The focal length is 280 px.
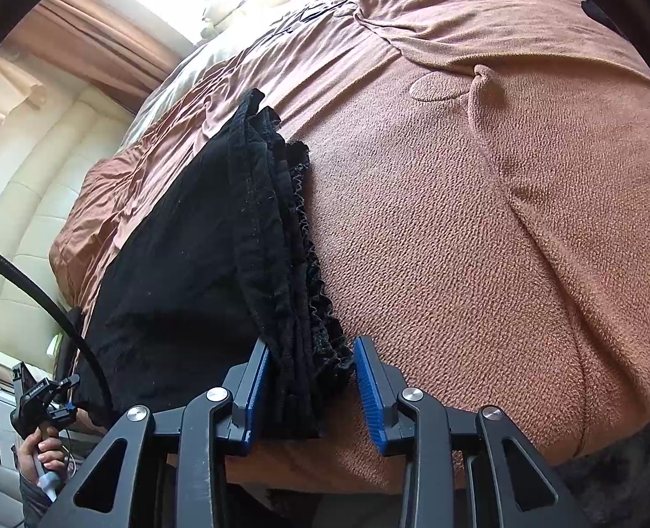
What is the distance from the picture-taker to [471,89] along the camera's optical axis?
0.154 metres

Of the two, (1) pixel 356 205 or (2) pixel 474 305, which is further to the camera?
(1) pixel 356 205

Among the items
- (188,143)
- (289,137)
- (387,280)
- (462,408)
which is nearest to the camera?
(462,408)

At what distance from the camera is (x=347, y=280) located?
15.7 cm

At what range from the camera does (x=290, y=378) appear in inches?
4.25

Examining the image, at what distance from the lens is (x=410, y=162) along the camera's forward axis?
16.9cm

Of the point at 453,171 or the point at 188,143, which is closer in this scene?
the point at 453,171

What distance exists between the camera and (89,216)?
2.428ft

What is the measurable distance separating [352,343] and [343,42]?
42.3 centimetres

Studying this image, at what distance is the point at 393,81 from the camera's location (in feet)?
0.712

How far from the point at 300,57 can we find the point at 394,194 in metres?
0.389

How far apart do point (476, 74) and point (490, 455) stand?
9.54 inches

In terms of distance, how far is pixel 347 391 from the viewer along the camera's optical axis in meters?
0.128

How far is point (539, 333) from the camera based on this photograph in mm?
94

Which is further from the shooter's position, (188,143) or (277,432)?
(188,143)

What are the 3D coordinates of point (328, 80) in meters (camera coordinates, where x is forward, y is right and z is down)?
(0.282, 0.007, -0.217)

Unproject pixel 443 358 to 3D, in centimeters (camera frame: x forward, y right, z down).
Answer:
(11.3, 5.3, 4.1)

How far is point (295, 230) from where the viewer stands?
0.538 feet

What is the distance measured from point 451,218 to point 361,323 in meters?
0.073

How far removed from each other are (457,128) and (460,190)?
0.056 meters

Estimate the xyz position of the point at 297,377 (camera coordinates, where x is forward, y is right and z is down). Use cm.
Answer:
(11.0, -1.1, 4.7)

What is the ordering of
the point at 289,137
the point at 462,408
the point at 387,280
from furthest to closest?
the point at 289,137 → the point at 387,280 → the point at 462,408
